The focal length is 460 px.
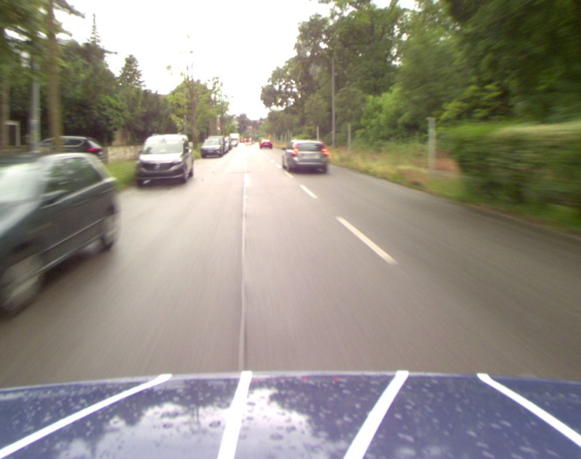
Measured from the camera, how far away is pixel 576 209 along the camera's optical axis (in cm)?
754

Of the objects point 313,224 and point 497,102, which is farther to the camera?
point 497,102

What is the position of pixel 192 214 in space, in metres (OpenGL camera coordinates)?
(-2.24, 0.35, -10.24)

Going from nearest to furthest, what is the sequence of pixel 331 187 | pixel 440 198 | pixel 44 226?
1. pixel 44 226
2. pixel 440 198
3. pixel 331 187

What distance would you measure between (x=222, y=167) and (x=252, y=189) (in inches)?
416

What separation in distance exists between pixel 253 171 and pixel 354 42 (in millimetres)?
36565

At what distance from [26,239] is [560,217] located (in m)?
8.86

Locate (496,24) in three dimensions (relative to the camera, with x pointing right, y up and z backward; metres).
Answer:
(7.52, 7.54, -16.67)

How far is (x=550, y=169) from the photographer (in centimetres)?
787

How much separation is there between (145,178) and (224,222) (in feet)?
24.7

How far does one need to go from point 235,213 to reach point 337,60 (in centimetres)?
5375

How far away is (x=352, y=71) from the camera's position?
6351cm

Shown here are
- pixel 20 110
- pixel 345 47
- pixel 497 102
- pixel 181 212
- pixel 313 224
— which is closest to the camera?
pixel 313 224

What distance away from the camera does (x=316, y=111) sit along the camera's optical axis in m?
35.4

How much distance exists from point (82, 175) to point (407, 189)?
10940mm

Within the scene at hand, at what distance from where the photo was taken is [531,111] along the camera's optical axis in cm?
1881

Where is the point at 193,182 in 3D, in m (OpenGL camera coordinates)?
(-3.80, 1.80, -17.32)

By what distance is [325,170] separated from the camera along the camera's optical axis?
1824 cm

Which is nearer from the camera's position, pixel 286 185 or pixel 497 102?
pixel 286 185

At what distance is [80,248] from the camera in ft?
18.0

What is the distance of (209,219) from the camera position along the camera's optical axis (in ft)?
32.1

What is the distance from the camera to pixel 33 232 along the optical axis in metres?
4.48
